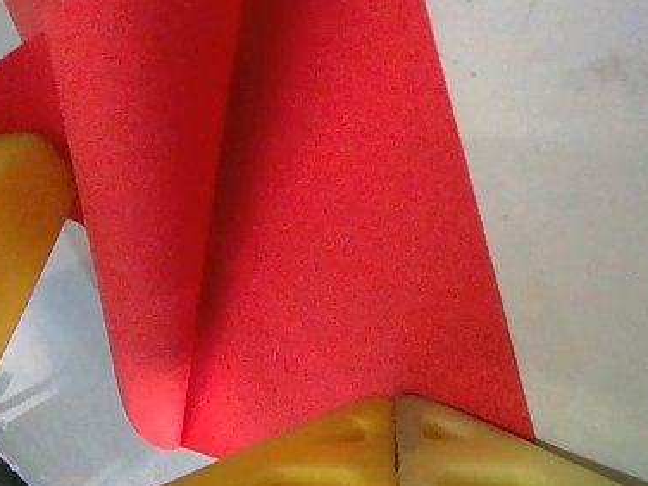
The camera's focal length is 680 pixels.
Could you check if the sheet at 323,190 is closer to the camera than 60 mm?
[1] Yes [2] No
Answer: 2
please estimate depth for point 166,230
[1] 67 mm [2] 100 mm
Answer: 2
How far away does point 433,30 sit from the point where this was shot?
[1] 61 mm [2] 37 mm
Answer: 1
I need the actual distance from point 433,30 to the sheet at 323,190, not the on-screen one.
[1] 12 mm [2] 27 mm
Answer: 2
What's the spatial distance between point 18,250 and point 166,230?
[1] 31 mm [2] 16 mm
Answer: 1
